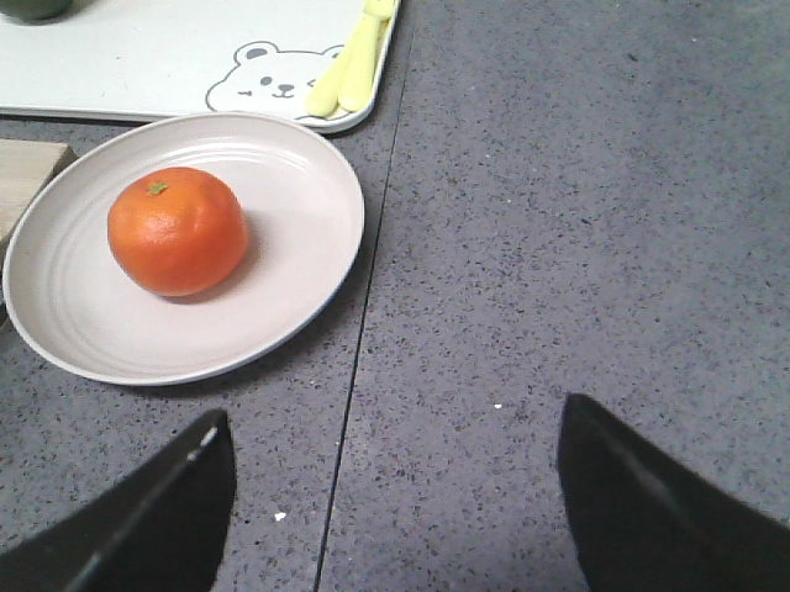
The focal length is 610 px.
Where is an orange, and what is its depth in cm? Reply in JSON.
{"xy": [177, 227], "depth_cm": 30.9}
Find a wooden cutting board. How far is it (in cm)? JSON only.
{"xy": [29, 163], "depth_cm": 40.6}
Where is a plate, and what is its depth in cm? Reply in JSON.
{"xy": [78, 311], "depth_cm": 34.0}
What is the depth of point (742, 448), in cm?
27.8
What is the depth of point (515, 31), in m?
0.494
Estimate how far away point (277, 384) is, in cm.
31.2
